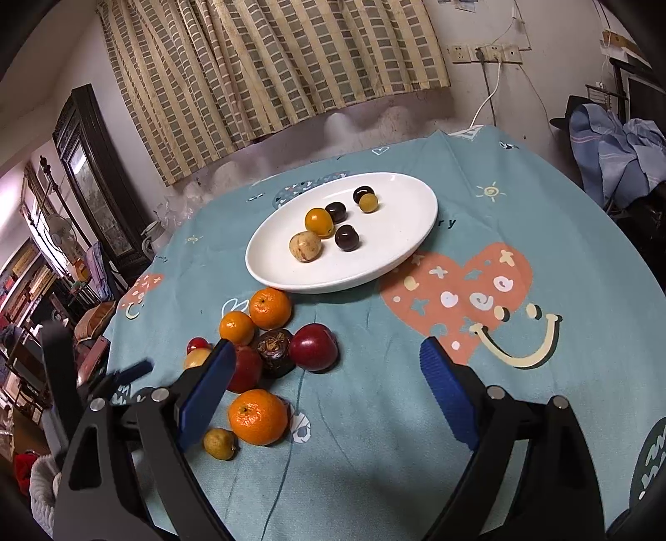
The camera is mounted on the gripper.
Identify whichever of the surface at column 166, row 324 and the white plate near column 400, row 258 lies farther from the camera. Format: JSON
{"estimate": "surface at column 166, row 324"}
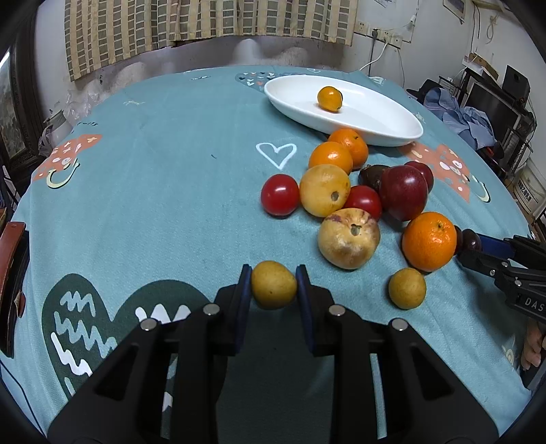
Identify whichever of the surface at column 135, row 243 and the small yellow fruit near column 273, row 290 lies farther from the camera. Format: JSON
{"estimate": "surface at column 135, row 243"}
